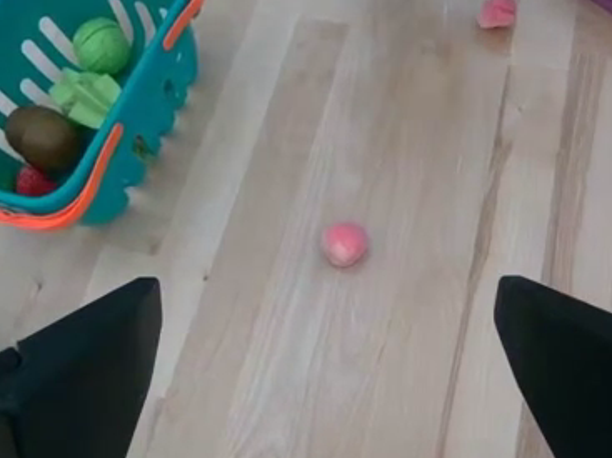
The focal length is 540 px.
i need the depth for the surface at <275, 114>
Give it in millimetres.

Maybe 458 millimetres.

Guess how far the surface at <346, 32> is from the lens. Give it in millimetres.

I'd estimate 480 millimetres.

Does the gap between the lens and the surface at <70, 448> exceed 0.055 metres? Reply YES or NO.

YES

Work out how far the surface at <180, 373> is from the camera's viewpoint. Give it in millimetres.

About 391 millimetres.

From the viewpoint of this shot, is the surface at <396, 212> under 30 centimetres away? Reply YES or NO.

NO

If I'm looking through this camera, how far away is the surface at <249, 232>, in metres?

Its depth is about 0.423 metres.

